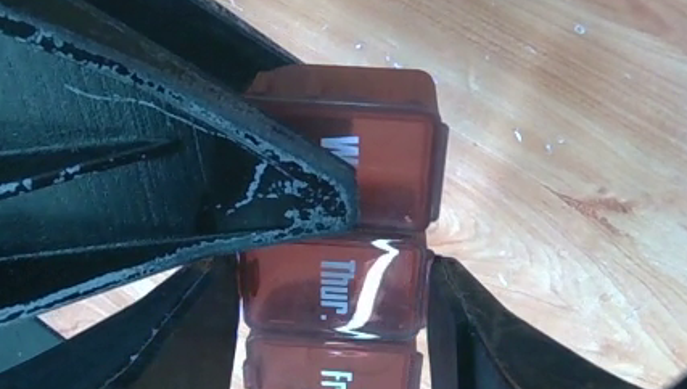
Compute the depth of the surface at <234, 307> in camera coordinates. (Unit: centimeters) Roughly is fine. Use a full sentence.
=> The camera is separated from the surface at <234, 307> by 14 cm.
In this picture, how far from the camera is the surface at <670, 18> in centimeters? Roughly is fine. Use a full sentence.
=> From the lens, the surface at <670, 18> is about 21 cm away.
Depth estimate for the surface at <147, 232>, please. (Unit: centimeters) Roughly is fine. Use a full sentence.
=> Looking through the camera, the surface at <147, 232> is about 13 cm away.
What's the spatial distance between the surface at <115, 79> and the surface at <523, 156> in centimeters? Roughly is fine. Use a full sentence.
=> Going straight from the surface at <115, 79> to the surface at <523, 156> covers 16 cm.
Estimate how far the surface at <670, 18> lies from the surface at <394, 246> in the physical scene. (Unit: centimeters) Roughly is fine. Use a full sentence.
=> The straight-line distance between the surface at <394, 246> and the surface at <670, 18> is 13 cm.
